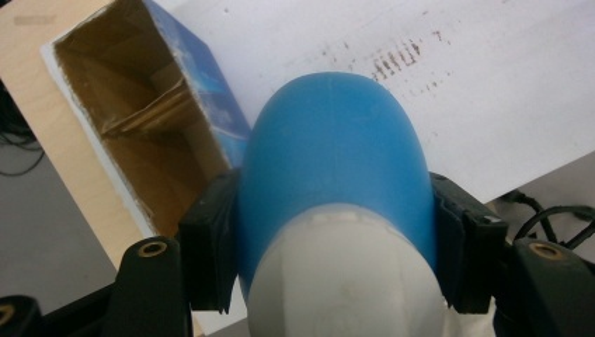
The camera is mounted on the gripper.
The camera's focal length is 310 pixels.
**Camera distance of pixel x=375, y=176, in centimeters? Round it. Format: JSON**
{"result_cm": 8}

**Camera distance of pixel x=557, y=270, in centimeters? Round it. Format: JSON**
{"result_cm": 6}

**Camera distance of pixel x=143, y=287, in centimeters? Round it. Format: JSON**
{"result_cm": 6}

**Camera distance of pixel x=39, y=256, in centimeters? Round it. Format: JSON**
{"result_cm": 122}

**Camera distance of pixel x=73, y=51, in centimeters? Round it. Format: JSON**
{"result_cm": 30}

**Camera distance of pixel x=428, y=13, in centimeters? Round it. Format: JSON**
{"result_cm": 41}

